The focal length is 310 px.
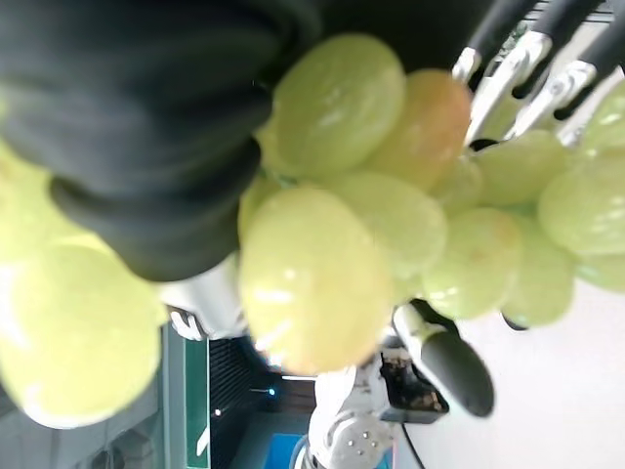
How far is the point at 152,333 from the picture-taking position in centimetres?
7.7

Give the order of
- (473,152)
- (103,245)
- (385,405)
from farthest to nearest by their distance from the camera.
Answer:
1. (385,405)
2. (473,152)
3. (103,245)

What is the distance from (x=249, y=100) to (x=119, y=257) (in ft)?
0.133

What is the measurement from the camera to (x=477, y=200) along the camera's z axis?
9.0 cm

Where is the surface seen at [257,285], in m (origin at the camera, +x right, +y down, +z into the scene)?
(-0.009, 0.008, 0.068)

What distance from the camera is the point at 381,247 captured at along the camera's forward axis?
71 millimetres

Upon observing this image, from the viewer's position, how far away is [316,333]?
0.214 feet

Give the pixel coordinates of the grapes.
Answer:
(322, 264)

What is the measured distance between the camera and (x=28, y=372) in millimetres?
65

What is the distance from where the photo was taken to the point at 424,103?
72 mm

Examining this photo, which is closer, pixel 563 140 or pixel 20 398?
pixel 20 398

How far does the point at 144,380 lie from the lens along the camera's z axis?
0.259ft

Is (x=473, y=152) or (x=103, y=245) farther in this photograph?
(x=473, y=152)

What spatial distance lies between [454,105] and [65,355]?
10.5 cm

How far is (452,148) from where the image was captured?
76 mm

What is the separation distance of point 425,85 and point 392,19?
0.017 meters

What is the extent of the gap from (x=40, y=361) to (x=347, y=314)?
0.216 ft

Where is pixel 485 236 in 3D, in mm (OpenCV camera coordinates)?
(50, -3, 82)
